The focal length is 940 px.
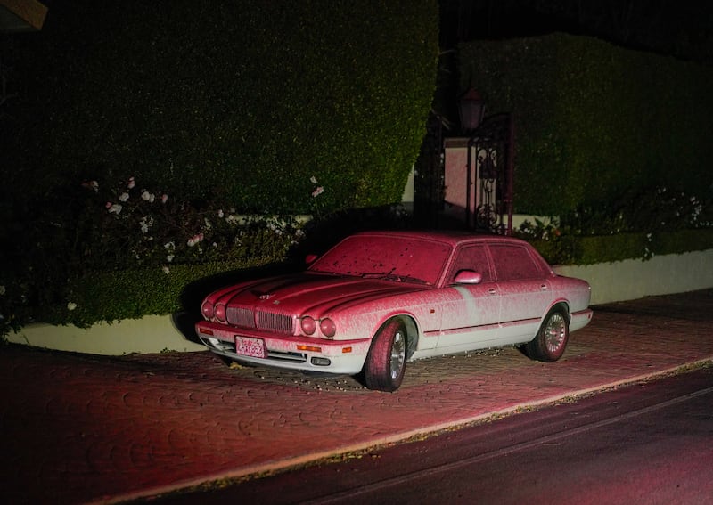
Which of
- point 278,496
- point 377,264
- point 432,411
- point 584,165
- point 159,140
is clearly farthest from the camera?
point 584,165

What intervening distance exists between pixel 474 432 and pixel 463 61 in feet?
41.3

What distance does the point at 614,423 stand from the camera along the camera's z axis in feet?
27.5

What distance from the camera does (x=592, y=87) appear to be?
18172mm

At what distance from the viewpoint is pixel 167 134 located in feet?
40.8

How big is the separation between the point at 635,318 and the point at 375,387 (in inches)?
302

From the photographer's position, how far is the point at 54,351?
9648 millimetres

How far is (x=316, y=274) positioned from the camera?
10.1 metres

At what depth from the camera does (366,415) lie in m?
8.17

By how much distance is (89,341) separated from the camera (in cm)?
1008

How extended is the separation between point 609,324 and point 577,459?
767 centimetres

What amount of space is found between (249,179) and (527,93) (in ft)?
23.8

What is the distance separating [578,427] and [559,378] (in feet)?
6.79

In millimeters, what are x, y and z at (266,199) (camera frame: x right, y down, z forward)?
(-1287, -761, 13367)

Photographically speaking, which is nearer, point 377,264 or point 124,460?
point 124,460

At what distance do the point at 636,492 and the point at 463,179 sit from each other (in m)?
12.9

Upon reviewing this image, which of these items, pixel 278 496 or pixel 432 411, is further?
pixel 432 411

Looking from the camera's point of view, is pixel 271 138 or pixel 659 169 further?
pixel 659 169

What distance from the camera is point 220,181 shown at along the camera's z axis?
508 inches

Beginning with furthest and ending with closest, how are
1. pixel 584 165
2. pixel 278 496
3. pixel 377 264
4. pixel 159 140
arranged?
pixel 584 165 → pixel 159 140 → pixel 377 264 → pixel 278 496

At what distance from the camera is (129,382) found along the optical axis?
28.4 feet

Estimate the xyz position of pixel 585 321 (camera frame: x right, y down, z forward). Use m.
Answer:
(2.83, 0.86, 11.64)

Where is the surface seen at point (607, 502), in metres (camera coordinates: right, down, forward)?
(1.62, 1.62, 6.08)
